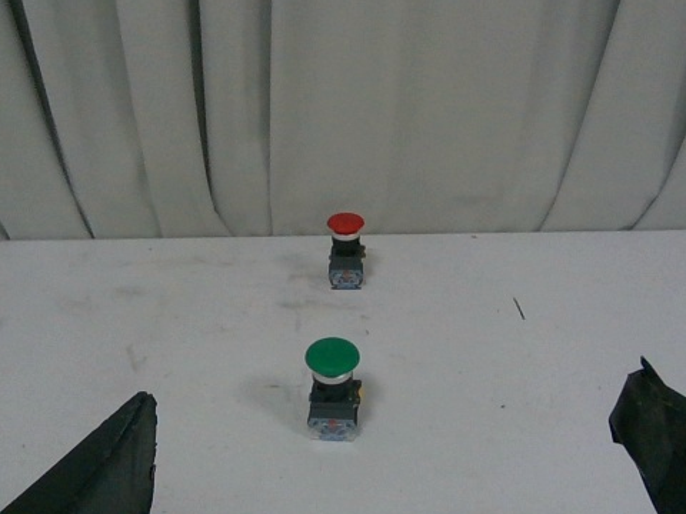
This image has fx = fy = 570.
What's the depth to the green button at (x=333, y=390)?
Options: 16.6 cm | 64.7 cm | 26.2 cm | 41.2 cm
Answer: 41.2 cm
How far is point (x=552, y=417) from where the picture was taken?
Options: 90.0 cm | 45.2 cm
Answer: 45.2 cm
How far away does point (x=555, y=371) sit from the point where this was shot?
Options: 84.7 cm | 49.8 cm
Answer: 49.8 cm
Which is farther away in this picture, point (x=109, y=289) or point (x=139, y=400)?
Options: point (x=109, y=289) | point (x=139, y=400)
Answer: point (x=109, y=289)
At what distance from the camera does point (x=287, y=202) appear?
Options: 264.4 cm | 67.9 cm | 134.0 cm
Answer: 67.9 cm
